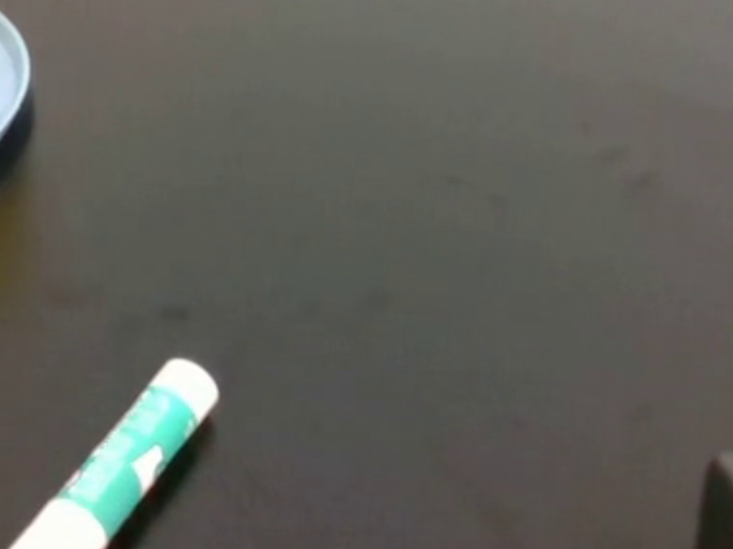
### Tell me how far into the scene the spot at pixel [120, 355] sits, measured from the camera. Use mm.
Approx. 396 mm

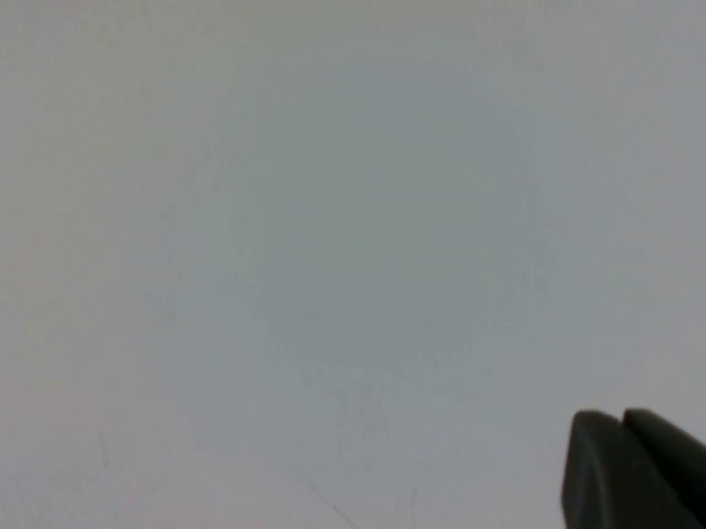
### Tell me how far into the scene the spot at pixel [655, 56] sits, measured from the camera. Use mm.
Approx. 336 mm

